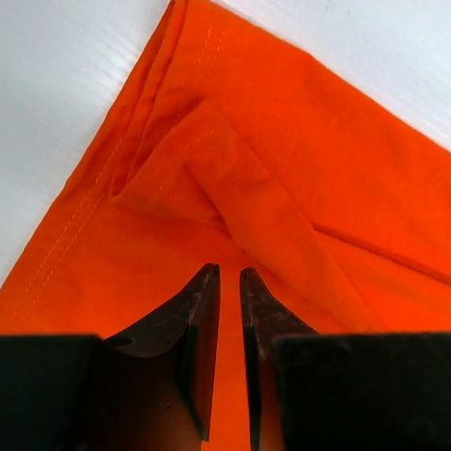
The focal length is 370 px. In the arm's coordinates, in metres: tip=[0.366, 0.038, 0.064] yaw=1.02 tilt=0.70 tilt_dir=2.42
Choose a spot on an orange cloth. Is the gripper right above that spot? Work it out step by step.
Orange cloth: pixel (235, 157)
Going straight down, the gripper lands at: (221, 243)
Offset right in the picture ≈ 0.008 m
Offset up in the picture ≈ 0.045 m
Picture right, in the arm's axes = (cos(yaw), sin(yaw)) = (cos(1.02), sin(1.02)) = (0.523, 0.852)
Picture up, in the arm's axes = (-sin(yaw), cos(yaw)) = (-0.852, 0.523)
Move = offset right × picture right + offset up × picture up = 0.008 × (0.523, 0.852) + 0.045 × (-0.852, 0.523) = (-0.034, 0.030) m
Target = tip + move = (0.366, 0.038) + (-0.034, 0.030) = (0.332, 0.068) m
Distance to move = √((-0.034)² + 0.030²) = 0.045 m
Lined up (within 0.02 m)? 0.045 ≥ 0.02, so no
